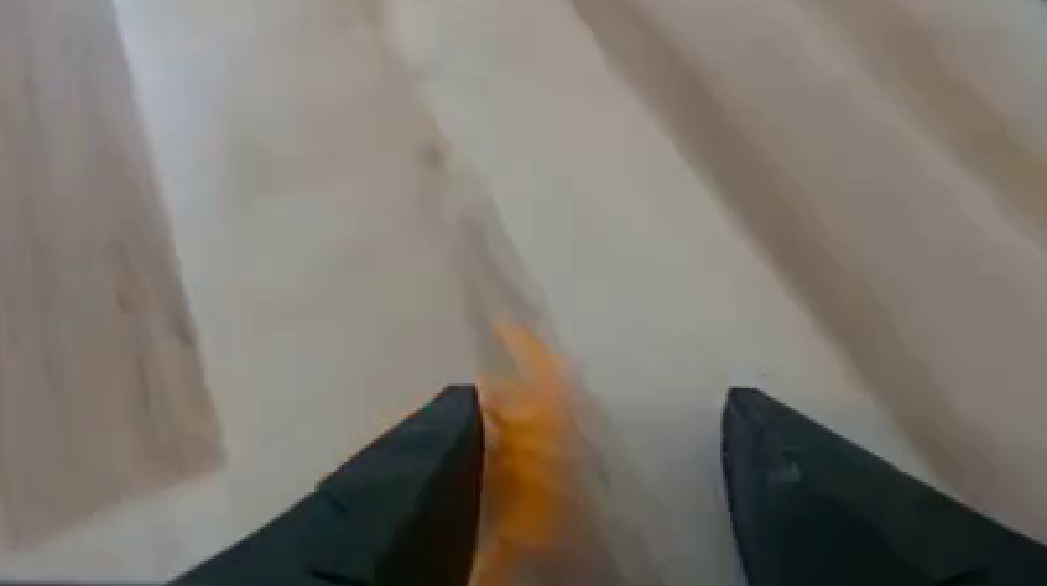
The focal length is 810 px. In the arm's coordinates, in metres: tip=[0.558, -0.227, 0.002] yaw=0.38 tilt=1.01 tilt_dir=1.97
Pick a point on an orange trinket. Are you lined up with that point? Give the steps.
Orange trinket: pixel (521, 456)
Spot straight below the gripper: (610, 444)
Gap right in the image ~ -0.012 m
Gap up in the image ~ -0.001 m
Image right, in the arm's axes = (cos(yaw), sin(yaw)) = (cos(0.38), sin(0.38)) = (0.929, 0.371)
Image up, in the arm's axes = (-sin(yaw), cos(yaw)) = (-0.371, 0.929)
Move = gap right * image right + gap up * image up = -0.012 * (0.929, 0.371) + (-0.001) * (-0.371, 0.929) = (-0.011, -0.005) m
Target = tip + move = (0.558, -0.227) + (-0.011, -0.005) = (0.547, -0.232) m
Length of the move = sqrt((-0.011)**2 + (-0.005)**2) = 0.012 m
Lined up (within 0.02 m)? 0.012 < 0.02, so yes
